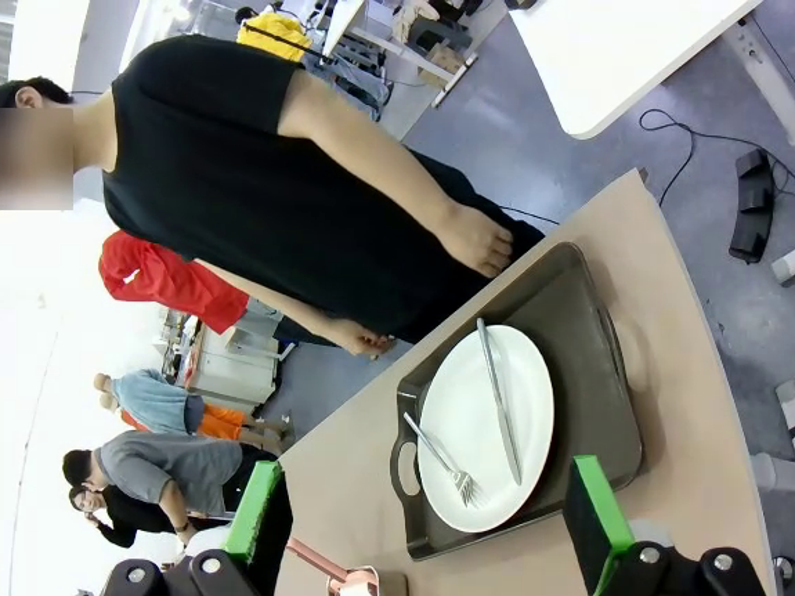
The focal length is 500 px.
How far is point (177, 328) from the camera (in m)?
4.71
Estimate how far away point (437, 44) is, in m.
2.87
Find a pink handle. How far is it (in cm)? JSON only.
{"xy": [317, 563], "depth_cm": 70.8}
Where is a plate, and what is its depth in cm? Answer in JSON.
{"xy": [458, 418], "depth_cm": 66.3}
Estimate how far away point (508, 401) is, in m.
0.59
